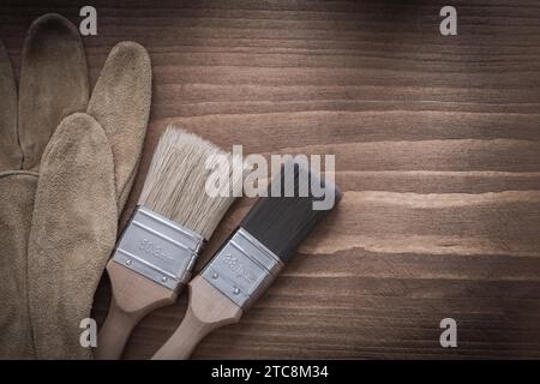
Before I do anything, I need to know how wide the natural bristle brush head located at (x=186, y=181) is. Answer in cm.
~6.5 centimetres

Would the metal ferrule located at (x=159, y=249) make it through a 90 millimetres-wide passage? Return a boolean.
True

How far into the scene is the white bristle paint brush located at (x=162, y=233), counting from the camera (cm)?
~70.9 centimetres

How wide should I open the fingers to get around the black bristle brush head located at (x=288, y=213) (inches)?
~1.4 inches

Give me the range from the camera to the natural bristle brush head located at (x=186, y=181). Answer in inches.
~28.1 inches

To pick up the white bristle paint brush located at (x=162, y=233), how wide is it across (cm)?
~5.0 centimetres

